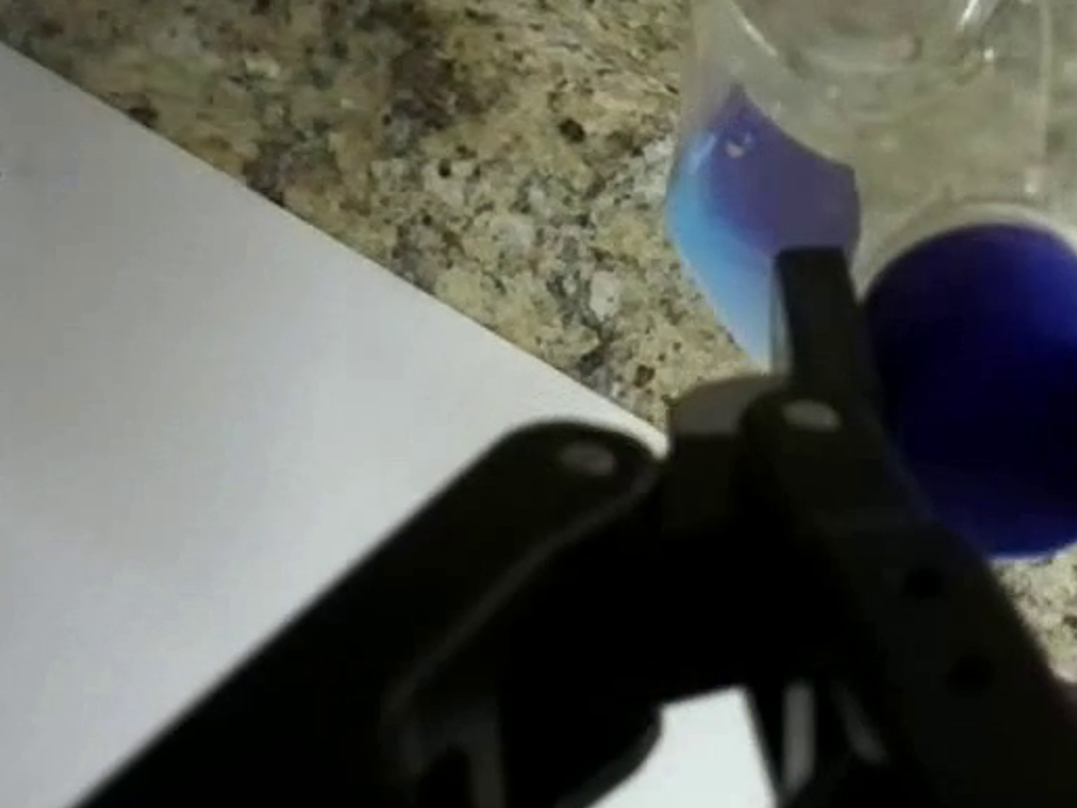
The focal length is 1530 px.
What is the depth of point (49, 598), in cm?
28.7
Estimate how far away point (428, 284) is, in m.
0.427
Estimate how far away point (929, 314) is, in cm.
15.3
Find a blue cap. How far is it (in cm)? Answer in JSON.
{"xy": [1007, 330], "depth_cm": 15.0}
